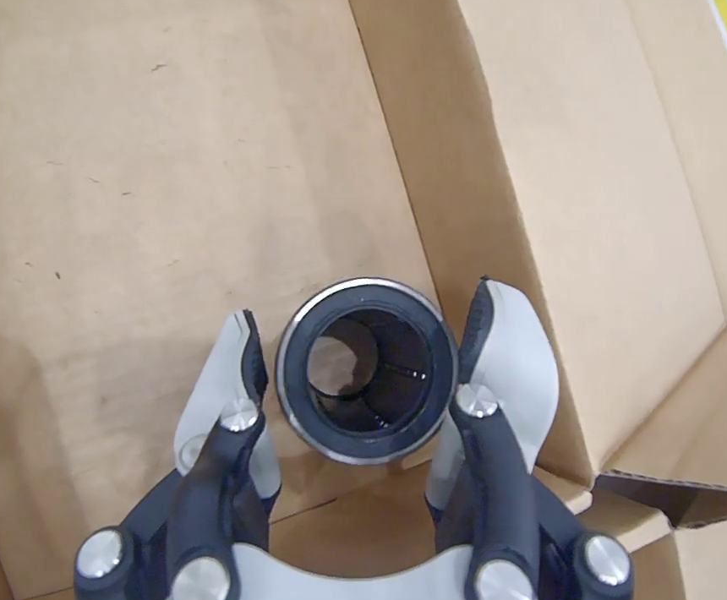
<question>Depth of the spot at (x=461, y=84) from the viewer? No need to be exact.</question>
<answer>The depth is 14 cm.</answer>
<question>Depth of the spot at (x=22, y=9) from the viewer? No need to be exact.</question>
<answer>The depth is 16 cm.</answer>
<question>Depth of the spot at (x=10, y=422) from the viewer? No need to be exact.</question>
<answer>The depth is 15 cm.</answer>
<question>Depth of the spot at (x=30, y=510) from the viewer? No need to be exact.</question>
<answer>The depth is 15 cm.</answer>
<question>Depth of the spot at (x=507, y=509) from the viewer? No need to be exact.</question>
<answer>The depth is 7 cm.</answer>
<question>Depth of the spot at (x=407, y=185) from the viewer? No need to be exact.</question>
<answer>The depth is 19 cm.</answer>
